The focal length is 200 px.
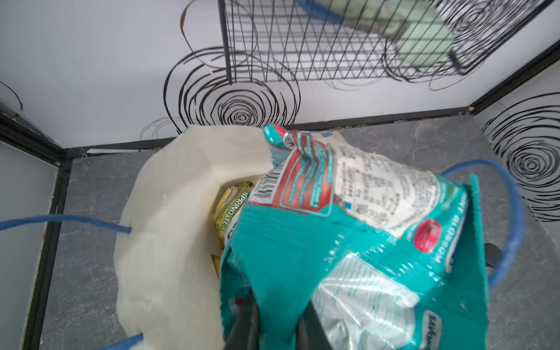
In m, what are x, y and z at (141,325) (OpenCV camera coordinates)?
(-0.098, 0.098, 0.139)

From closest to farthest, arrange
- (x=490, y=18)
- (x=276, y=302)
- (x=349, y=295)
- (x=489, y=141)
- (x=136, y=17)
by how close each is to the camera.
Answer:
1. (x=276, y=302)
2. (x=349, y=295)
3. (x=136, y=17)
4. (x=490, y=18)
5. (x=489, y=141)

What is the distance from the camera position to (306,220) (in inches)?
3.10

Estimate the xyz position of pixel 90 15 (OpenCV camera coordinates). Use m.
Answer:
(-0.262, -0.211, 0.273)

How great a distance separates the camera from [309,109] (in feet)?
1.715

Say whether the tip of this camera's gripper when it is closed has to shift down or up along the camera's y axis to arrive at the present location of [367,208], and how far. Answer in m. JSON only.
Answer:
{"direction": "up", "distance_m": 0.039}

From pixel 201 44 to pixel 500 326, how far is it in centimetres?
79.1

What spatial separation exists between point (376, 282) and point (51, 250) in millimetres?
595

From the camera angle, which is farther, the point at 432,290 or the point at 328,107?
the point at 328,107

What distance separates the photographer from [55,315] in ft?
1.113

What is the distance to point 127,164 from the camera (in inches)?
17.52

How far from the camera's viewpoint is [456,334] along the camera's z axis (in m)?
0.093

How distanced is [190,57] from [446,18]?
0.482 m

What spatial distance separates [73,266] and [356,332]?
51.1 centimetres

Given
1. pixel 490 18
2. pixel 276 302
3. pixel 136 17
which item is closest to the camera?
pixel 276 302

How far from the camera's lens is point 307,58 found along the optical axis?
395mm

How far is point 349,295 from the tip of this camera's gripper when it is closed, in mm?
35

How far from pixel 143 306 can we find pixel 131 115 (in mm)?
419

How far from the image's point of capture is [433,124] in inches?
23.09

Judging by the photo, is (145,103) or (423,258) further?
(145,103)

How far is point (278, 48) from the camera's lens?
1.202 feet

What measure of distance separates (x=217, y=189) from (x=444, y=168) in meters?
0.596

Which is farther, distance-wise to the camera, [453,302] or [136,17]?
[136,17]

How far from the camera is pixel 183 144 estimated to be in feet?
0.650

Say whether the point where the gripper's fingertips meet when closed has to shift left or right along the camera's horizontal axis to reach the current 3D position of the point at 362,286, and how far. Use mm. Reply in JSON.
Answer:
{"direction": "right", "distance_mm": 42}

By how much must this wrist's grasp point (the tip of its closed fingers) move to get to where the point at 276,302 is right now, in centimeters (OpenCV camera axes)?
(0.0, -0.8, -2.3)

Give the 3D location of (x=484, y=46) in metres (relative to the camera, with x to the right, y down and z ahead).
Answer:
(0.467, -0.277, 0.442)
